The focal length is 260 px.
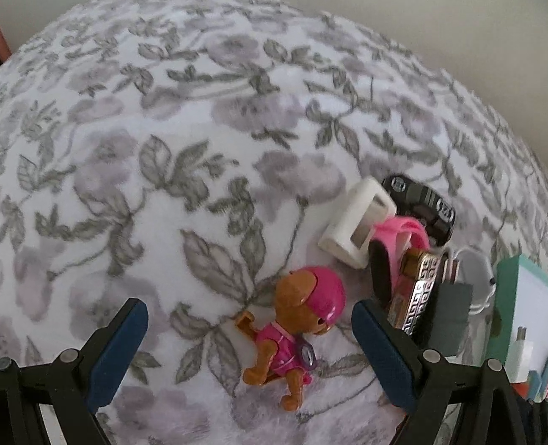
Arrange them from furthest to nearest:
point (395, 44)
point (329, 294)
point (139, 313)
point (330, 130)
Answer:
point (395, 44) → point (330, 130) → point (329, 294) → point (139, 313)

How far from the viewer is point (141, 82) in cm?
21.1

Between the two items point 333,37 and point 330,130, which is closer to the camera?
point 330,130

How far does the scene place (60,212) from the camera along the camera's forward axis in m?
0.154

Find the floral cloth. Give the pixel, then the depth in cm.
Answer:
(122, 150), 17.9 cm

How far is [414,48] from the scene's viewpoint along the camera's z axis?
0.313 metres

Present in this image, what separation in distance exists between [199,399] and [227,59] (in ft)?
0.987

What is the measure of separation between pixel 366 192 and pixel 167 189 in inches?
5.30

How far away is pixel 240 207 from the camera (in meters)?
0.176

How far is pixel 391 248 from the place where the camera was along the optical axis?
0.138 meters

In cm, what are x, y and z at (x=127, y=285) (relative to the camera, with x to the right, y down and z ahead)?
(-9.5, 4.1, 14.6)

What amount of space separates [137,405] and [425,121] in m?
0.351

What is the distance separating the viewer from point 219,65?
0.229m

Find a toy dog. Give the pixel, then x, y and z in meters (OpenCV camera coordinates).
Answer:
(292, 332), at (0.011, 0.059, 0.131)

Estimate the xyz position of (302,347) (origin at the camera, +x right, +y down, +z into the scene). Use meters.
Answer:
(0.016, 0.066, 0.126)

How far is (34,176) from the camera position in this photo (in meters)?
0.160

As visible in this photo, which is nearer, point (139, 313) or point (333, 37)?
point (139, 313)

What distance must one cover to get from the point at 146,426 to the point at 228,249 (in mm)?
135

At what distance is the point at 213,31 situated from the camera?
255mm
